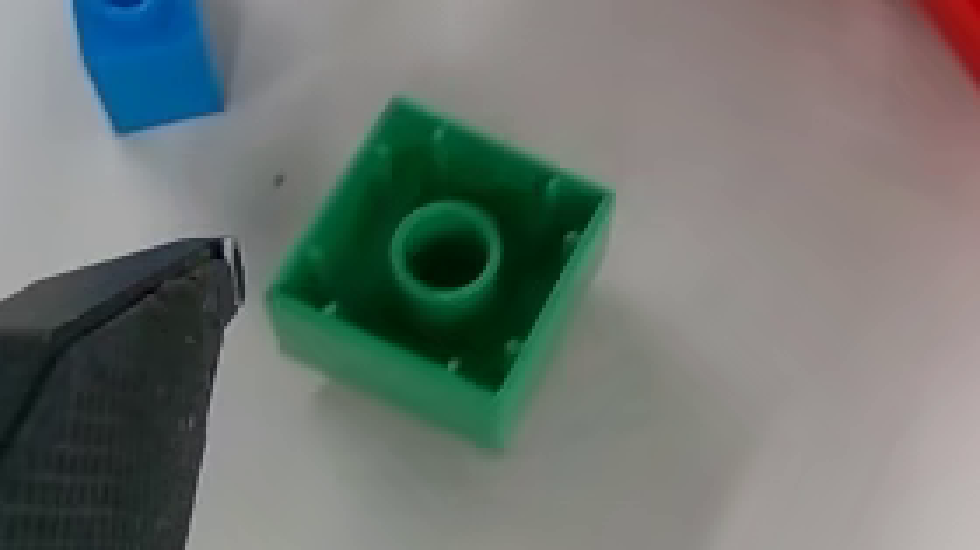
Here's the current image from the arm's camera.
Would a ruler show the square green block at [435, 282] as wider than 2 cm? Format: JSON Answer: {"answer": true}
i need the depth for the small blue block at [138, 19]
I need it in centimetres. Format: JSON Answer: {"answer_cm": 17.6}
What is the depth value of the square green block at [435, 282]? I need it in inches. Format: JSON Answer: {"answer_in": 6.8}
